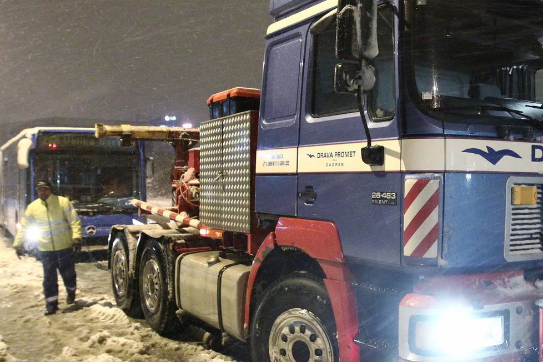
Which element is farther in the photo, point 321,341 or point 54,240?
point 54,240

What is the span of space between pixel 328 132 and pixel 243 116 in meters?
1.44

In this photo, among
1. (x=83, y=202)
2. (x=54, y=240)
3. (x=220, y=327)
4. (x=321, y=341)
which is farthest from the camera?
(x=83, y=202)

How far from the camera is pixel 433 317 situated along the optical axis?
3.12 m

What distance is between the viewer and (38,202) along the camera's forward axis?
883 centimetres

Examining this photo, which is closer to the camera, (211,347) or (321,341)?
(321,341)

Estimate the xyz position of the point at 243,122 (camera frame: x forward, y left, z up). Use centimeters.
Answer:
(524, 22, 50)

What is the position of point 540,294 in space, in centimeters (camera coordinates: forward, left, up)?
(334, -158, -67)

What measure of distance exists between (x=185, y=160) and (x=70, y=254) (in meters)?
2.21

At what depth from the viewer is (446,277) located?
322cm

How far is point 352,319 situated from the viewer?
12.0 ft

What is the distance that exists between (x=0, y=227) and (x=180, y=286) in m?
19.3

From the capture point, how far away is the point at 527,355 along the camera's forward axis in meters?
3.25

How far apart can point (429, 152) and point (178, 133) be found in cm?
531

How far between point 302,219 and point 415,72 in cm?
140

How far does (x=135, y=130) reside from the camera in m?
8.25

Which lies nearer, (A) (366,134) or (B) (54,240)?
(A) (366,134)

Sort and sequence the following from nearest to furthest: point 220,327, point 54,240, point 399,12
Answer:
point 399,12 < point 220,327 < point 54,240

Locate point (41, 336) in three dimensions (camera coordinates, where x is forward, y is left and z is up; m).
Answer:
(6.92, 2.40, -1.65)

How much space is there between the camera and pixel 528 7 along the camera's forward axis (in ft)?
11.4

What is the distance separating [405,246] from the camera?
324 cm

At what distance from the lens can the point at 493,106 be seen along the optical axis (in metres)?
3.28

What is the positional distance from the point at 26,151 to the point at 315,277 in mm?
12147
